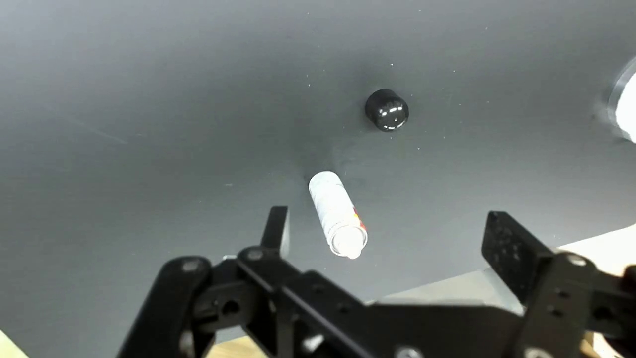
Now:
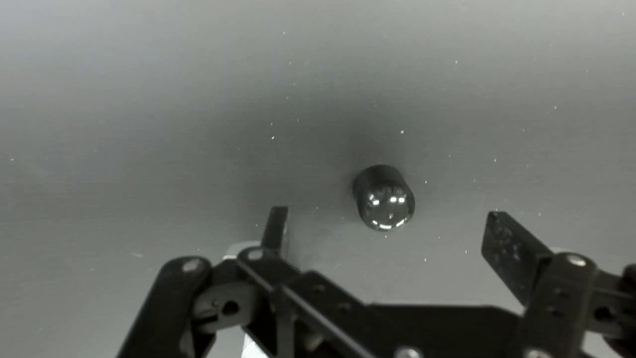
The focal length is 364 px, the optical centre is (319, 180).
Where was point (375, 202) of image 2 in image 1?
[384, 113]
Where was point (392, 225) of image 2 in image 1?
[395, 127]
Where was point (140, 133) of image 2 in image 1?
[222, 99]
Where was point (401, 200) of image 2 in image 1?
[400, 108]
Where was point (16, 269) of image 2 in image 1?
[148, 213]
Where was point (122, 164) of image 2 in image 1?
[212, 123]
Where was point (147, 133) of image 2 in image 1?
[226, 98]
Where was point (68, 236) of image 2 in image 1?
[181, 181]
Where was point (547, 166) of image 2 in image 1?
[488, 68]
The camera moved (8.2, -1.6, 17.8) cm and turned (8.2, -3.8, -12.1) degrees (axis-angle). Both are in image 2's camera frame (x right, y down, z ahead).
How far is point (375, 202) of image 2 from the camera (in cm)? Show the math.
Same point in image 1: (384, 113)
Lens distortion: small
Corrected for the turn = (384, 113) rotated by (-8.2, 3.8, 12.1) degrees = (415, 182)
Shift in x = 415 - 375 = 40 px
Pixels from centre = 415 - 319 = 96 px
Depth = (focal length · move right - pixels from centre · move ahead) / shift = (364 · 8.2 - 96 · 17.8) / 40 = (2984.8 - 1708.8) / 40 = 1276 / 40 = 31.9 cm
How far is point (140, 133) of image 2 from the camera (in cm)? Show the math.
Same point in image 1: (222, 99)
Lens distortion: small
Corrected for the turn = (222, 99) rotated by (-8.2, 3.8, 12.1) degrees = (262, 138)
Shift in x = 262 - 140 = 122 px
Pixels from centre = 262 - 319 = -57 px
Depth = (focal length · move right - pixels from centre · move ahead) / shift = (364 · 8.2 - (-57) · 17.8) / 122 = (2984.8 - (-1014.6)) / 122 = 3999.4 / 122 = 32.8 cm
